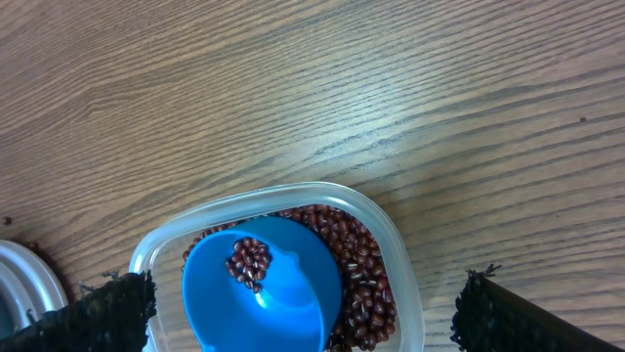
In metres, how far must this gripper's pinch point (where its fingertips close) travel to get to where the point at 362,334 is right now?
0.105

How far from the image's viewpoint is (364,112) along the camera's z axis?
0.214 m

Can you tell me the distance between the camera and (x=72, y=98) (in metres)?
0.278

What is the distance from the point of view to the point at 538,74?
18.6 centimetres

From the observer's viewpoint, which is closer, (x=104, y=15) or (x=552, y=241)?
(x=552, y=241)

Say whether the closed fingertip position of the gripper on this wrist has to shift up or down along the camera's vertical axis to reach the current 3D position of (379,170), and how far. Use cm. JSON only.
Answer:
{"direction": "up", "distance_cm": 3.8}

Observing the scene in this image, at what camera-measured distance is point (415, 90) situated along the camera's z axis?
8.06 inches

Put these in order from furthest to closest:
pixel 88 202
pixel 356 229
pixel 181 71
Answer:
pixel 88 202, pixel 181 71, pixel 356 229

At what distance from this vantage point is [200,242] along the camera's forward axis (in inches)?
6.61

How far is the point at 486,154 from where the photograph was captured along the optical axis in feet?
0.644

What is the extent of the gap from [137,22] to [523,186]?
30.7 centimetres

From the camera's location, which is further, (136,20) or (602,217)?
(136,20)

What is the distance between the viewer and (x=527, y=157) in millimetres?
191

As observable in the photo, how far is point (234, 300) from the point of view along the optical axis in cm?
20.3

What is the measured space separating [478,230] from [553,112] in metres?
0.082

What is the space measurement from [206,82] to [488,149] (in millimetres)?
204

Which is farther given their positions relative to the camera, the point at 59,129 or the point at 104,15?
the point at 59,129

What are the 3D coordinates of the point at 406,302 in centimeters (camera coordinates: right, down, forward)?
(4.5, 5.9, 14.5)

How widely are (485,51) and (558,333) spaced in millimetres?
179

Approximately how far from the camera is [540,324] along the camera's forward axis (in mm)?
65

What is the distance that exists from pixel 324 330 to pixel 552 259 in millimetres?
148

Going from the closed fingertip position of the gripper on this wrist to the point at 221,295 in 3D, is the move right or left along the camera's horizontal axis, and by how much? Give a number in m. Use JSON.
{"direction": "left", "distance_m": 0.056}

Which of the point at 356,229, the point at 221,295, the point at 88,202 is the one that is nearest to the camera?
the point at 356,229

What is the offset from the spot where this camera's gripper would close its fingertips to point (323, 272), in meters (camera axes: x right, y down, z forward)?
(0.007, 0.015, 0.068)

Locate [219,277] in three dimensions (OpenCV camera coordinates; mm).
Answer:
(-58, 65, 201)

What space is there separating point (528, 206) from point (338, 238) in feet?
0.392

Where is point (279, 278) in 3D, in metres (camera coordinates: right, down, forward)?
(-0.019, 0.066, 0.202)
